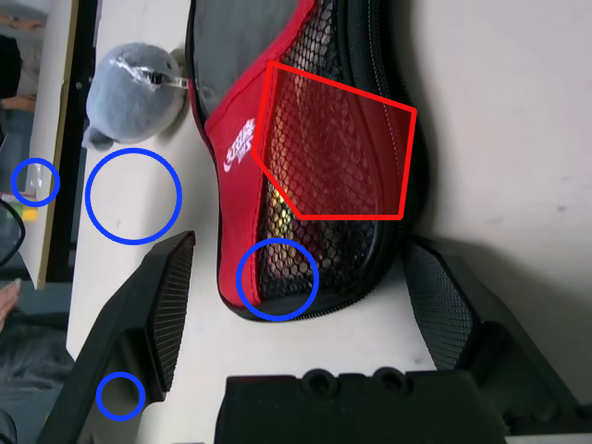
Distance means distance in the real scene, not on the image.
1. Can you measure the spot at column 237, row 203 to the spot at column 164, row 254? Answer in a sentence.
The spot at column 164, row 254 lies at a distance from the spot at column 237, row 203 of about 0.088 m.
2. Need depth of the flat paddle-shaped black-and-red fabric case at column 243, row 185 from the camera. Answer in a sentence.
Looking through the camera, the flat paddle-shaped black-and-red fabric case at column 243, row 185 is about 0.185 m away.
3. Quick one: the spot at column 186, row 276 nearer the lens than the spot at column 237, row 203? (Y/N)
Y.
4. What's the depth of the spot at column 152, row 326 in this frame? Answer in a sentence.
The spot at column 152, row 326 is at a depth of 0.081 m.
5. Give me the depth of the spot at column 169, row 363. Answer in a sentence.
The picture puts the spot at column 169, row 363 at a depth of 0.094 m.
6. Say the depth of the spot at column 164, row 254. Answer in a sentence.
The spot at column 164, row 254 appears at a camera distance of 0.104 m.
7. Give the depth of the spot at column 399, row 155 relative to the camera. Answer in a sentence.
The spot at column 399, row 155 lies at roughly 0.127 m from the camera.
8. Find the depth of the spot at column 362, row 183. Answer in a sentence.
The z-distance from the camera to the spot at column 362, row 183 is 0.131 m.
